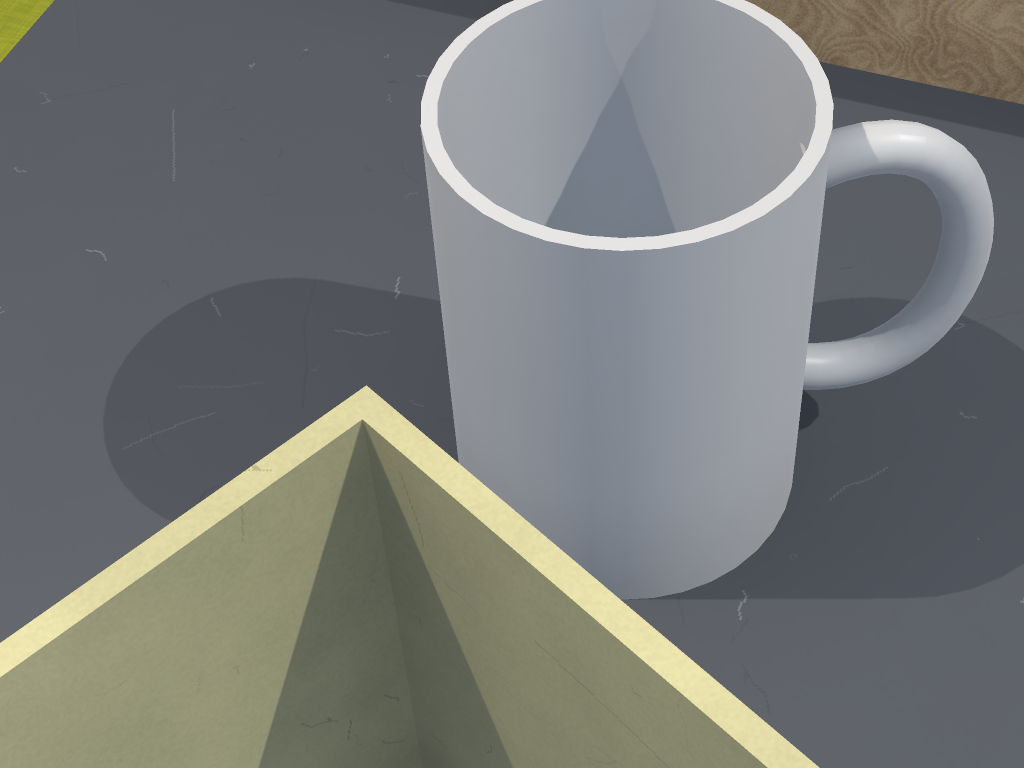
**Question:** How far is the mug at (667, 333) away from the surface at (646, 644)? A rough figure will do.
**Answer:** 10 cm

**Question:** Taking depth into account, what's the distance between the surface at (812, 404) and the surface at (68, 66)? A rough figure will do.
**Answer:** 23 cm

**Question:** Tell me the distance from the viewpoint to the surface at (559, 749). A rough figure will do.
**Answer:** 27 cm

**Question:** Depth-wise, which is further back, the surface at (662, 323) or the surface at (649, 579)?
**Answer:** the surface at (649, 579)

**Question:** Range to the mug at (667, 333)? A rough figure will do.
**Answer:** 32 cm

